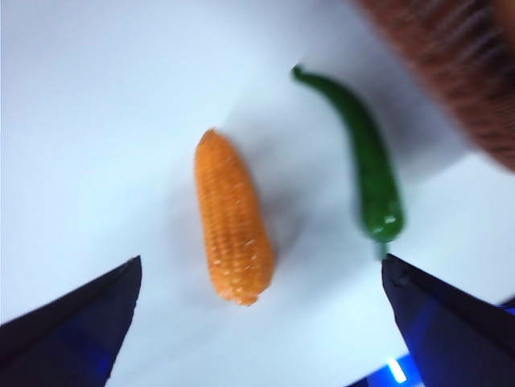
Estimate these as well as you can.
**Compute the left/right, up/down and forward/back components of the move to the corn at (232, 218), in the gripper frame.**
Left by 22 mm; down by 34 mm; forward by 119 mm.

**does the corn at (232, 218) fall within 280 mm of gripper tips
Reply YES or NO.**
YES.

